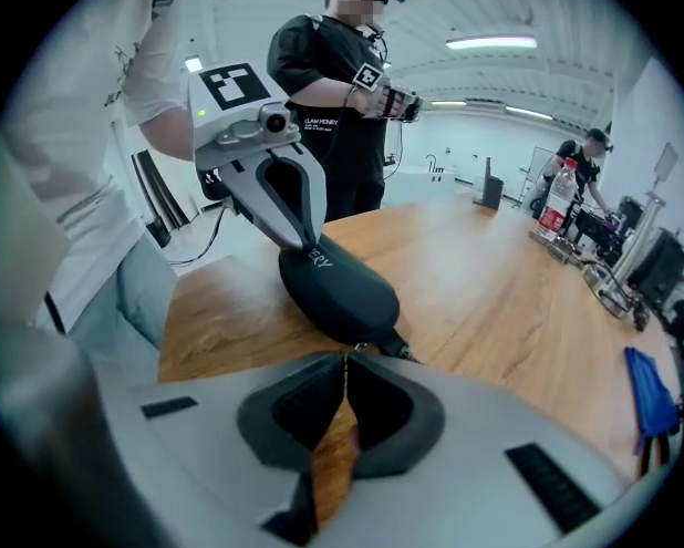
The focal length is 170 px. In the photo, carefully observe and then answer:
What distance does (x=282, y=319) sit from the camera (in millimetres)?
162

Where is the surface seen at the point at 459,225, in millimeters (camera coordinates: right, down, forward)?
(257, -105, 310)

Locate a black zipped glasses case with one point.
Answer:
[341,285]

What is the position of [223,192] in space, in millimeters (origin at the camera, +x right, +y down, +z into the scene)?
(-114, -77, 130)

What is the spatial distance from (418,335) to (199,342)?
220mm

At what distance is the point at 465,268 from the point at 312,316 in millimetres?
215

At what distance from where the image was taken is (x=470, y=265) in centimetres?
20.9

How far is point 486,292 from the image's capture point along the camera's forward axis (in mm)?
169

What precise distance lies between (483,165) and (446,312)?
17.375ft

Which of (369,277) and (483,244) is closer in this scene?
(369,277)

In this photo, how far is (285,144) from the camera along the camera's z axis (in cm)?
13.5

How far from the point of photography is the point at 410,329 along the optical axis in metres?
0.146

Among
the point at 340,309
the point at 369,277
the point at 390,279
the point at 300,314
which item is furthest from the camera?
the point at 390,279

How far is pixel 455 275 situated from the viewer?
0.197 meters

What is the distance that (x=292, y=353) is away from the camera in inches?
5.32

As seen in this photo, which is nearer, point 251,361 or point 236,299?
point 251,361

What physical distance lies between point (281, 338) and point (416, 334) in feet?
0.408

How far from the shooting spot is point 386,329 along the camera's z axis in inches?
4.97
